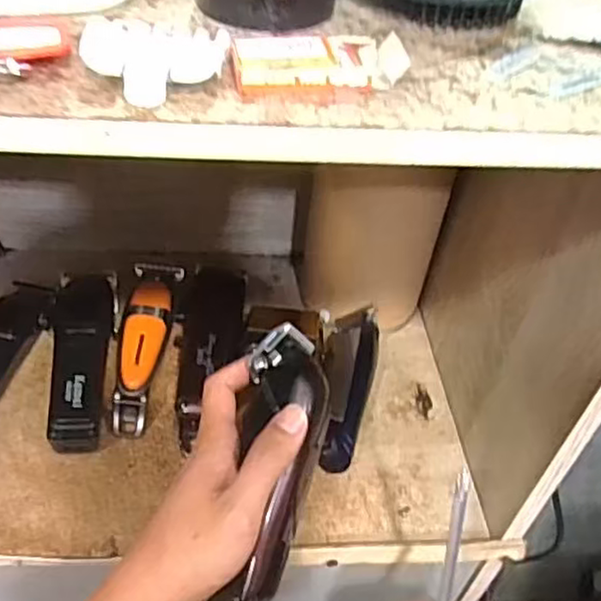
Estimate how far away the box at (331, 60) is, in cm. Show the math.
Edges: (232, 66), (410, 60)
Actual size ~ 6.5 cm
Size in pixels = sqrt((410 - 232)**2 + (66 - 60)**2) = 178 px
Focal length ~ 680 px
Depth = focal length * actual size / size in pixels = 680 * 6.5 / 178 = 24.8 cm
